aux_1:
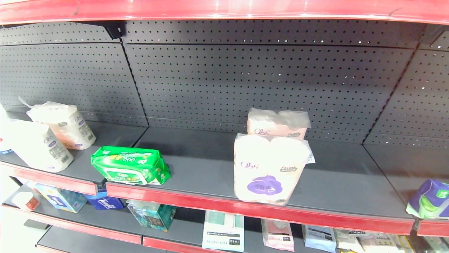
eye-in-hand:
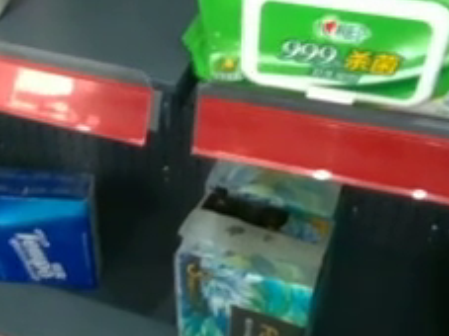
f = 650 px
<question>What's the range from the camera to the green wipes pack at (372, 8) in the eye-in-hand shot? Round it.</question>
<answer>37 cm</answer>
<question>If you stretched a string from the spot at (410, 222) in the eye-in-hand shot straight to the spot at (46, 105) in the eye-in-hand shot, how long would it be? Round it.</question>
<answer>56 cm</answer>
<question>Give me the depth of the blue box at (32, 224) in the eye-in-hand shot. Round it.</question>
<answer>72 cm</answer>
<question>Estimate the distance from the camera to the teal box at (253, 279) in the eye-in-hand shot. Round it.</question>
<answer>59 cm</answer>
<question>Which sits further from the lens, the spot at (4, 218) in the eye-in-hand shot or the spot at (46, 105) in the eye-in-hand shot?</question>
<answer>The spot at (4, 218) in the eye-in-hand shot</answer>
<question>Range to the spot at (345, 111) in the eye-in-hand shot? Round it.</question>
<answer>42 cm</answer>
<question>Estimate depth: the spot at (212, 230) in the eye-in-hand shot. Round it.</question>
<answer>61 cm</answer>
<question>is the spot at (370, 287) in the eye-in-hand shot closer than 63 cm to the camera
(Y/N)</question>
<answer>N</answer>
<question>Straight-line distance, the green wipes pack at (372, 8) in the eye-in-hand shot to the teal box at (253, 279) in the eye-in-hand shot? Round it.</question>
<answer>30 cm</answer>
